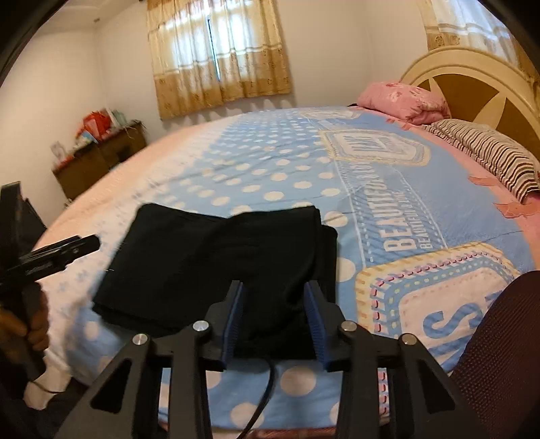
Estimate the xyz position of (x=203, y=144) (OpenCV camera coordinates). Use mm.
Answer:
(-269, -344, 734)

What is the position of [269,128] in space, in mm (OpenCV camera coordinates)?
(-8, -417, 763)

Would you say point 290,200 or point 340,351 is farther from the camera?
point 290,200

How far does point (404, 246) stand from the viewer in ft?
0.710

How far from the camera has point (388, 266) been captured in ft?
0.667

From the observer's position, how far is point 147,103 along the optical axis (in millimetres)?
1884

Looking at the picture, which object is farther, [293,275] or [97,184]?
[97,184]

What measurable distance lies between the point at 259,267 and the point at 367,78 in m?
2.548

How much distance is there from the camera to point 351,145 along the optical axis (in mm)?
504

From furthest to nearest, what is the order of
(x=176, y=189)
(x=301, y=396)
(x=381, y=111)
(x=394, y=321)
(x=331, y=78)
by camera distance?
(x=331, y=78)
(x=381, y=111)
(x=176, y=189)
(x=394, y=321)
(x=301, y=396)

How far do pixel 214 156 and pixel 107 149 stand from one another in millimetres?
1942

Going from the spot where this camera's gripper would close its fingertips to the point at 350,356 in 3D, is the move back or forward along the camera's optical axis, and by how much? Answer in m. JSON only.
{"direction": "back", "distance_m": 0.070}

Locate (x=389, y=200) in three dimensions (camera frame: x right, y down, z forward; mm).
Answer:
(187, -50, 288)

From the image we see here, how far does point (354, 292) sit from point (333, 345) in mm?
142

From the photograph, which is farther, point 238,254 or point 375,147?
point 375,147

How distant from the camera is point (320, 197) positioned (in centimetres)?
31.2

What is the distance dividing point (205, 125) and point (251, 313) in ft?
4.649

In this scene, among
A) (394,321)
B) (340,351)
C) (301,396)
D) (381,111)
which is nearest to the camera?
(340,351)

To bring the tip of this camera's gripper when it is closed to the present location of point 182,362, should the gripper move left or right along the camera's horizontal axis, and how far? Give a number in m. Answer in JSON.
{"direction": "left", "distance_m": 0.031}

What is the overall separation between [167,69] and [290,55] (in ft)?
4.570

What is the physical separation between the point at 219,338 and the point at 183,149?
85.7 cm

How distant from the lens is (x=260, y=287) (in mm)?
173

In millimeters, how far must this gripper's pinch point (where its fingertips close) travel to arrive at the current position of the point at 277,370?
92

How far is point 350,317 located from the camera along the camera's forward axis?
6.97 inches

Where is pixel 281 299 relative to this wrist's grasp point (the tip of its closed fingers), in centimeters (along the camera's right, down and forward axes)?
(0.6, 1.7, 3.1)

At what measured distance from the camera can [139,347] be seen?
0.190 ft

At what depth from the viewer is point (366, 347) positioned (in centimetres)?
6.1
